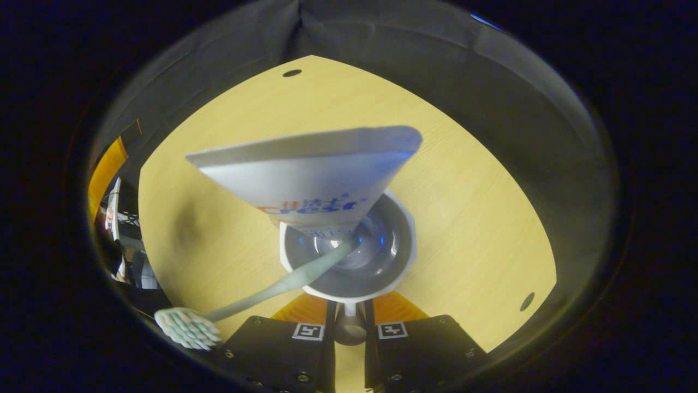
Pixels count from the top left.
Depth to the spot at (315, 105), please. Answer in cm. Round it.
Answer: 27 cm or so.
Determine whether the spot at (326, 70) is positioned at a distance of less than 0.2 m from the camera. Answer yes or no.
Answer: No
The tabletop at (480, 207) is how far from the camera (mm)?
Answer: About 206 mm from the camera.
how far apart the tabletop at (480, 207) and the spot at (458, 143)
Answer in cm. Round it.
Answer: The distance is about 13 cm.
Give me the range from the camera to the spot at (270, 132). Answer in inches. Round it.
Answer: 10 in, roughly.
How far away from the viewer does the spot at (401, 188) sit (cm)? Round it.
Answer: Around 21 cm.
